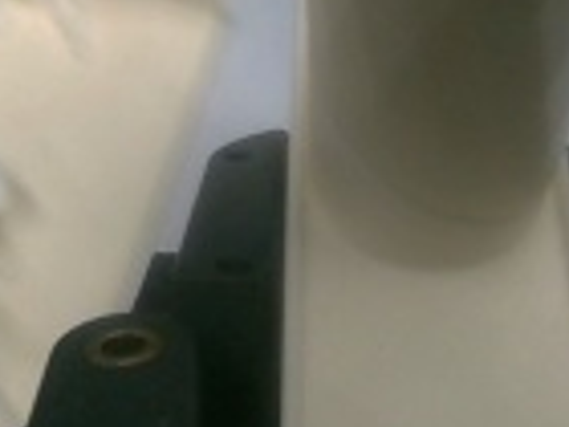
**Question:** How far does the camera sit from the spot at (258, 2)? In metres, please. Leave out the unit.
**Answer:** 0.220

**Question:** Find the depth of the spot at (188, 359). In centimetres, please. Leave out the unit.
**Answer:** 7.2

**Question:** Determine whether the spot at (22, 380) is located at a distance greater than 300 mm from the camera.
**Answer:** no

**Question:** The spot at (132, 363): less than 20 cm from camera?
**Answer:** yes

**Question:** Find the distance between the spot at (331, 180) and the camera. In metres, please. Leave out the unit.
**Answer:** 0.085

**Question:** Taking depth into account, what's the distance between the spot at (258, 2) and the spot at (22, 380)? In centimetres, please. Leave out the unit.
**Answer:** 10.8

